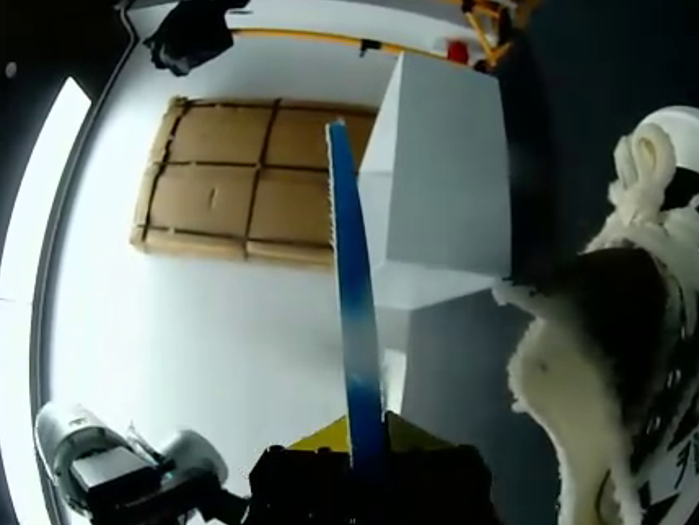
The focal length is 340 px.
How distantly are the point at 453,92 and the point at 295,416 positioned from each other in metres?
1.418

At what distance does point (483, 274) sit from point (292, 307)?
4.071ft

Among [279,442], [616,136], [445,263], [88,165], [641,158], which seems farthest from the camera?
[88,165]

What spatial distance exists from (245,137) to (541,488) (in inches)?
65.12

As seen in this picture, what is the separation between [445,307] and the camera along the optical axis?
0.519 m

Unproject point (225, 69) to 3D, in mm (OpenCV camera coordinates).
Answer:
(-726, -1126, 1688)

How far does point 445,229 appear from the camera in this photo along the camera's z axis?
0.341m

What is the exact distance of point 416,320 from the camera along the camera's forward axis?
0.655 m

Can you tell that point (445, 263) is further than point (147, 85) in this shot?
No

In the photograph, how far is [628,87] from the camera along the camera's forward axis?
0.175m

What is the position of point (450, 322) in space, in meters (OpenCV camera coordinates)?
(0.148, 0.086, 0.489)

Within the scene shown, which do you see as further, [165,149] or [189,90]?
[189,90]

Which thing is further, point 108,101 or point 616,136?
point 108,101

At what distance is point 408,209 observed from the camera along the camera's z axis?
0.339m

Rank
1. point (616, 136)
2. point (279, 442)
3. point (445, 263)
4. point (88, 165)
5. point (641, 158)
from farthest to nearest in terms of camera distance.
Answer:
point (88, 165), point (279, 442), point (445, 263), point (616, 136), point (641, 158)

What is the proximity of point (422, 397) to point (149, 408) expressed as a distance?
1.418 meters

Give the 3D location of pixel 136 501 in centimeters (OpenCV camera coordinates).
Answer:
(-15.0, 15.5, 15.8)

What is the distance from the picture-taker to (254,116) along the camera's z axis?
1.541 m

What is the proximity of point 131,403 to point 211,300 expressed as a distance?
677mm

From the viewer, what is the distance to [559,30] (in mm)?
256

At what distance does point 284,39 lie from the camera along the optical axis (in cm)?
175.0

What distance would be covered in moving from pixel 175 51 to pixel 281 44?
0.835 m

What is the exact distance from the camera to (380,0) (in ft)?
5.230
